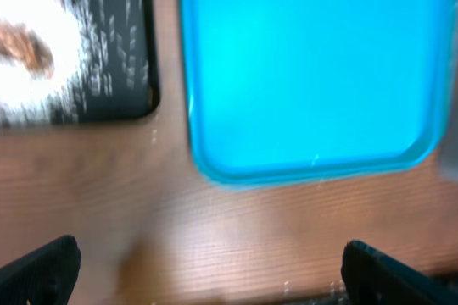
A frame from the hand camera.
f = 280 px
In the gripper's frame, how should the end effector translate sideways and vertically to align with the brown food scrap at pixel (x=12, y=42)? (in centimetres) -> 17.9 centimeters to the left, 5.3 centimeters up
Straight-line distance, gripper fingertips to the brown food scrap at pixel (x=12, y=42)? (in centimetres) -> 26.9 centimeters
